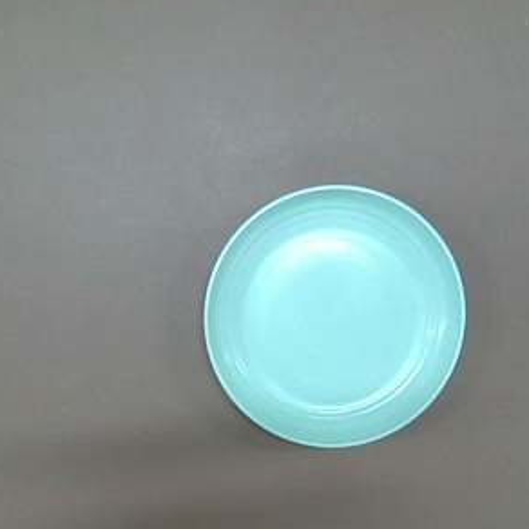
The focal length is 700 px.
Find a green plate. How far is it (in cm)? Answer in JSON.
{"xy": [336, 305], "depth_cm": 54.3}
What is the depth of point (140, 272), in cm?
54.4
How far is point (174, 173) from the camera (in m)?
0.535
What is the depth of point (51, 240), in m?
0.540
